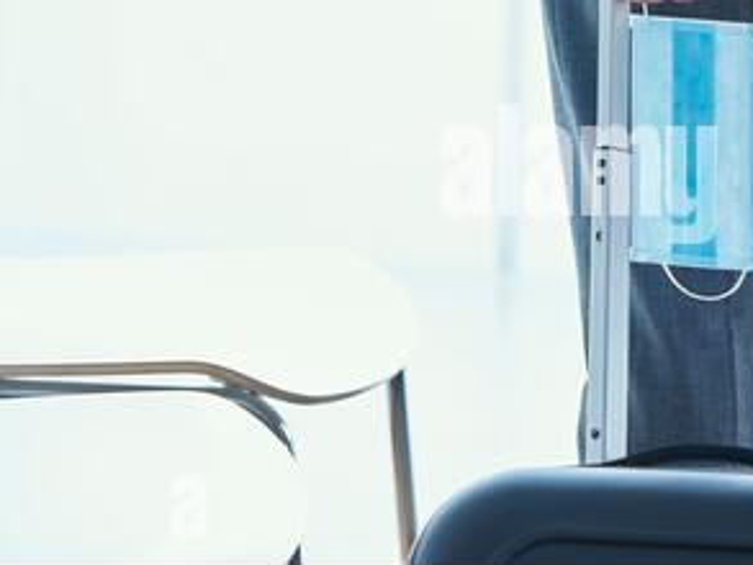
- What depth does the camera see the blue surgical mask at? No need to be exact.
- 1.4 metres
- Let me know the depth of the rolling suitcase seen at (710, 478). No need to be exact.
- 1.1 metres
